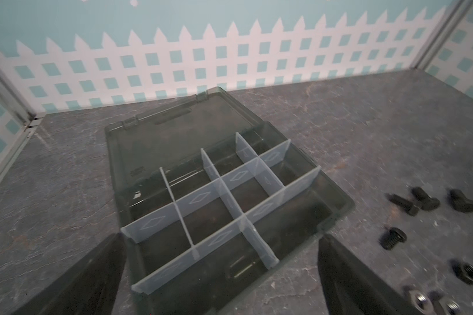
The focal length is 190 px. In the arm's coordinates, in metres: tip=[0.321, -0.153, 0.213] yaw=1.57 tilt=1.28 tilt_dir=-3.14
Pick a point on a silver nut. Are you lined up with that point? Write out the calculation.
Silver nut: at (421, 302)
Spot straight below the gripper: (220, 311)
Offset right in the image ≈ 0.243 m
Offset up in the image ≈ 0.005 m
Image right, in the arm's axes = (cos(yaw), sin(yaw)) = (cos(1.57), sin(1.57)) = (0.001, 1.000)
Image up, in the arm's axes = (-sin(yaw), cos(yaw)) = (-1.000, 0.001)
Move = offset right * image right + offset up * image up = 0.243 * (0.001, 1.000) + 0.005 * (-1.000, 0.001) = (-0.005, 0.243) m
Goal = tip + move = (0.321, -0.153) + (-0.005, 0.243) = (0.316, 0.090) m
Distance to move = sqrt((-0.005)^2 + 0.243^2) = 0.243 m
Lined up (within 0.02 m)? 0.243 >= 0.02, so no
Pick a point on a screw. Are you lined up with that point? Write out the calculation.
Screw: at (398, 236)
Spot straight below the gripper: (220, 311)
Offset right in the image ≈ 0.253 m
Offset up in the image ≈ 0.072 m
Image right, in the arm's axes = (cos(yaw), sin(yaw)) = (cos(1.57), sin(1.57)) = (0.001, 1.000)
Image up, in the arm's axes = (-sin(yaw), cos(yaw)) = (-1.000, 0.001)
Move = offset right * image right + offset up * image up = 0.253 * (0.001, 1.000) + 0.072 * (-1.000, 0.001) = (-0.072, 0.253) m
Goal = tip + move = (0.321, -0.153) + (-0.072, 0.253) = (0.249, 0.100) m
Distance to move = sqrt((-0.072)^2 + 0.253^2) = 0.263 m
Lined up (within 0.02 m)? 0.263 >= 0.02, so no
